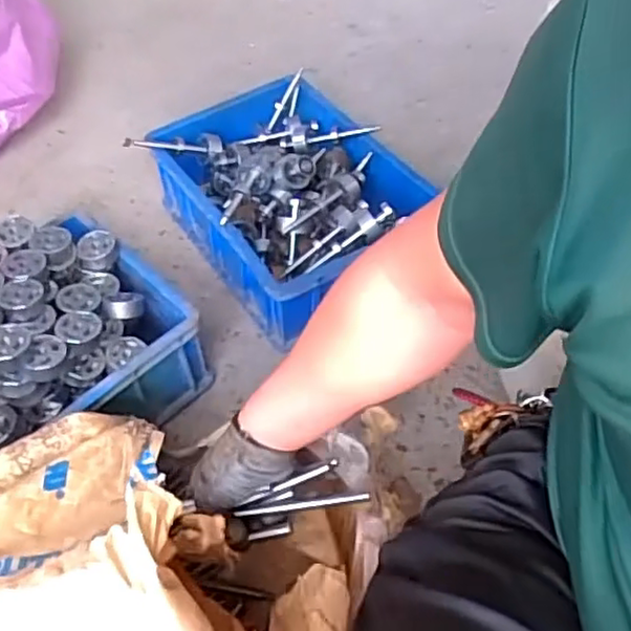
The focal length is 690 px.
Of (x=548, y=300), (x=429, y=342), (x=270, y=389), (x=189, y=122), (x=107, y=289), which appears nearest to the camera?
(x=548, y=300)

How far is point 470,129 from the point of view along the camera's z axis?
1.311 m

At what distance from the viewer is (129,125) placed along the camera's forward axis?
4.342ft

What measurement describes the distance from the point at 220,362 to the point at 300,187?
0.904ft

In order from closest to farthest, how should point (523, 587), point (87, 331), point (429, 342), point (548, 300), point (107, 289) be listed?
1. point (548, 300)
2. point (523, 587)
3. point (429, 342)
4. point (87, 331)
5. point (107, 289)

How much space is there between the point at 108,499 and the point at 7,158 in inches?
33.10

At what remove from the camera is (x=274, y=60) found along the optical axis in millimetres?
1460

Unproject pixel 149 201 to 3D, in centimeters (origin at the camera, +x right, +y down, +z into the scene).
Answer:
(-29.2, -20.1, 118.1)

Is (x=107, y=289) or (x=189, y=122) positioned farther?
(x=189, y=122)

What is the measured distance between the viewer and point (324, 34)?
146.7cm

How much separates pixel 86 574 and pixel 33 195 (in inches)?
35.42

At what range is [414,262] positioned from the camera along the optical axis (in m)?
0.466

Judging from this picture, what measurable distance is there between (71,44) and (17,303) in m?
0.903

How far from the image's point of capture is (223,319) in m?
1.022

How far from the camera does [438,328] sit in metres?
0.490

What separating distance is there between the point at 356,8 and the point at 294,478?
3.988 feet

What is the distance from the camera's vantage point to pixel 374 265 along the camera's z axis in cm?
49.4

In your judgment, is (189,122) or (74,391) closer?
(74,391)

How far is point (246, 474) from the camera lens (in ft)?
2.074

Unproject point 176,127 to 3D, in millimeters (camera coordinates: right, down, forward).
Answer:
(-227, -308, 1091)

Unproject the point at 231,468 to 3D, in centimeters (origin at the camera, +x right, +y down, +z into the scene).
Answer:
(-7.7, 13.6, 63.2)

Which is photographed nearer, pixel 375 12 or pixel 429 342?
pixel 429 342

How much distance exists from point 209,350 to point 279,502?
0.351m
